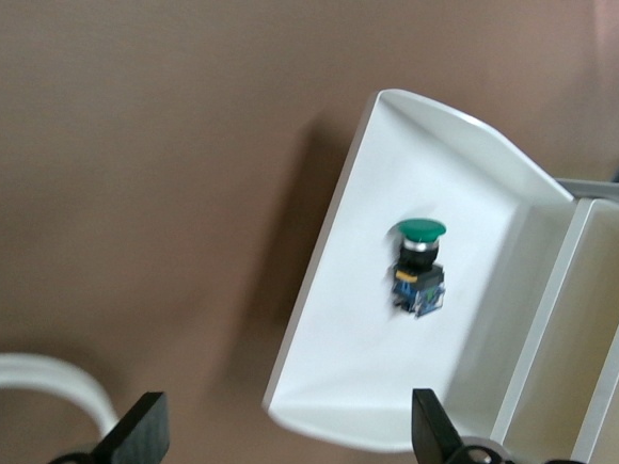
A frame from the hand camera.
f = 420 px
<question>What is the distance between the camera and the point at (561, 427) (inches)?</question>
<answer>I'd estimate 13.7 inches.</answer>
<question>From where the camera stands, is the point at (471, 326) or the point at (115, 445) closer?</question>
<answer>The point at (115, 445).</answer>
<question>camera to the point at (147, 67) distance pls
(Unit: inches)</question>
<answer>Roughly 11.0 inches.</answer>
<question>Depth reading at the point at (118, 125) (inches)?</question>
<answer>The depth is 10.9 inches.</answer>
<question>Range to the point at (96, 193) (inches)?</question>
<answer>Estimated at 10.9 inches.</answer>
<question>The point at (96, 193) and the point at (118, 125): distance (inches)?</question>
<answer>It's about 1.9 inches.</answer>
